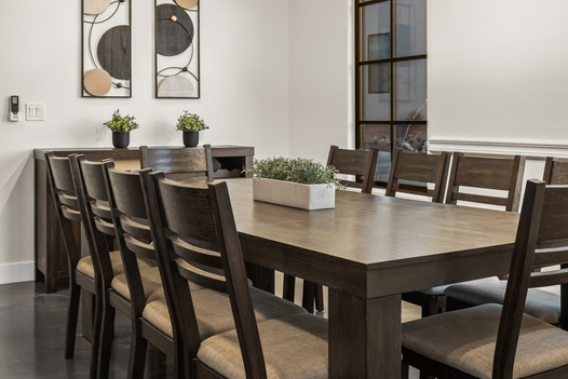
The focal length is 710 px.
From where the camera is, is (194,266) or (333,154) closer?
(194,266)

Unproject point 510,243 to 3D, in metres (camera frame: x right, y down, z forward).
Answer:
(0.58, 0.14, 1.80)

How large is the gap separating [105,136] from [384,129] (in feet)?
6.32

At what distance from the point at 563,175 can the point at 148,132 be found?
3.40 m

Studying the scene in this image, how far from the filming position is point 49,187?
13.9ft

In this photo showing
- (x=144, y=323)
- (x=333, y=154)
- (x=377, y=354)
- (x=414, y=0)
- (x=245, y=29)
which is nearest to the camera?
(x=377, y=354)

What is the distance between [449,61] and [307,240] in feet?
7.95

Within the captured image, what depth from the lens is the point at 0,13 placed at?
459 cm

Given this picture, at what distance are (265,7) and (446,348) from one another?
4.20 metres

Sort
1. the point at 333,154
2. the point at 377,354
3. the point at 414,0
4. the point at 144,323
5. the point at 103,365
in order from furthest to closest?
the point at 414,0
the point at 333,154
the point at 103,365
the point at 144,323
the point at 377,354

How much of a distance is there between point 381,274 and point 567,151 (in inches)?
80.1

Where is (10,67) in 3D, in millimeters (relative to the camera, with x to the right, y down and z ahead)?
(-1752, -792, 4664)

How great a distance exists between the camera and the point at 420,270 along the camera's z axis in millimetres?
1616

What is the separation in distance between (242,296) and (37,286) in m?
3.31

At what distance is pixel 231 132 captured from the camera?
5.50 m

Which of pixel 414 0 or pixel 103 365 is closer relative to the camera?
pixel 103 365

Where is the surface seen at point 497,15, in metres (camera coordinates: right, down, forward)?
(1.12, -0.91, 3.57)

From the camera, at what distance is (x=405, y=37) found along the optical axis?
4519mm

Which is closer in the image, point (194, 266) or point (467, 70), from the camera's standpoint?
point (194, 266)

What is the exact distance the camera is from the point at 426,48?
4328 mm

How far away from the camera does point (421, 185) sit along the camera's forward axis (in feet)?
14.4

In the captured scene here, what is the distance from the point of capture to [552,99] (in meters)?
3.28

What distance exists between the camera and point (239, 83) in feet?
18.0
